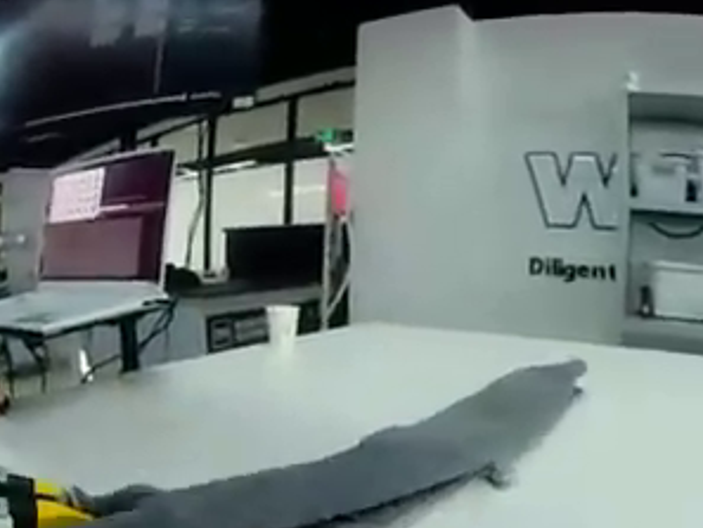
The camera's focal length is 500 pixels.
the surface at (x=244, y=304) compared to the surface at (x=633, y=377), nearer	the surface at (x=633, y=377)
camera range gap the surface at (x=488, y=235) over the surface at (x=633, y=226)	45 cm
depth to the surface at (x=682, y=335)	192 cm
